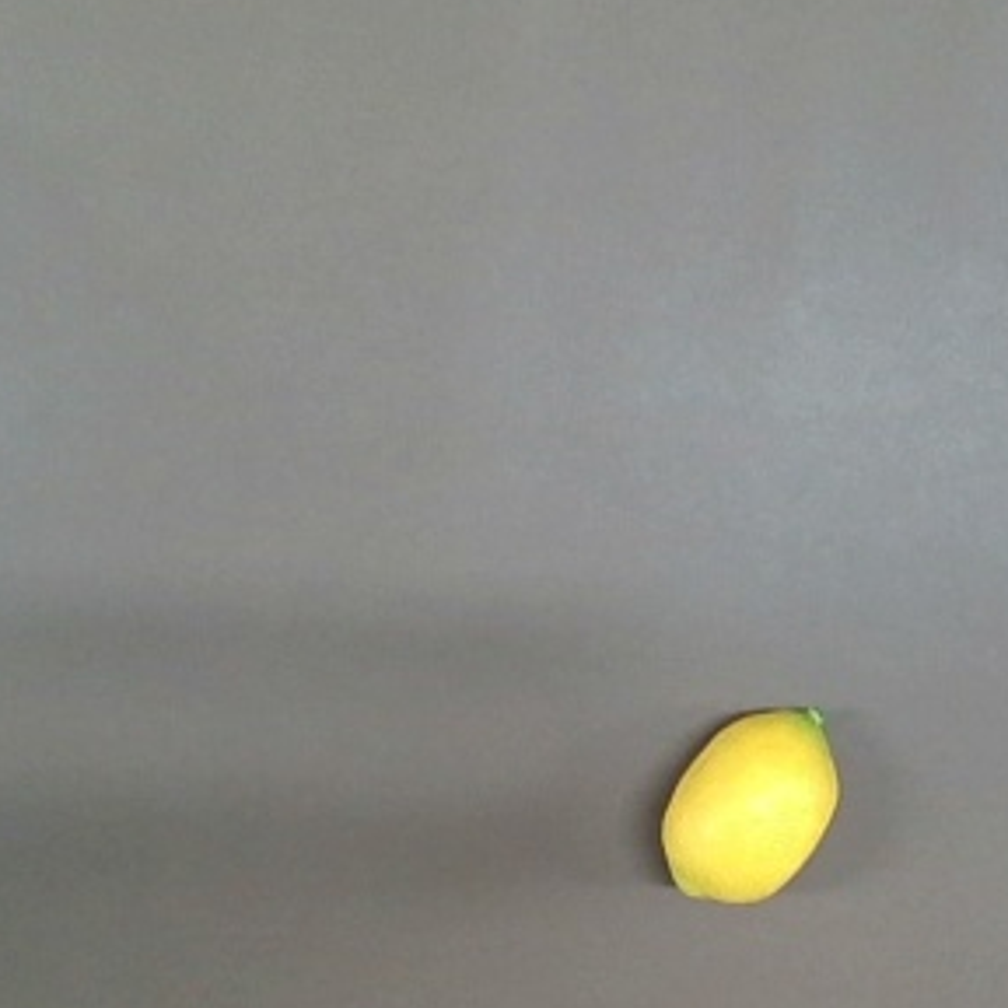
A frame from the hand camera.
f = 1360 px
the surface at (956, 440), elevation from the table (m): 0.000
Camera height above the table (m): 0.580
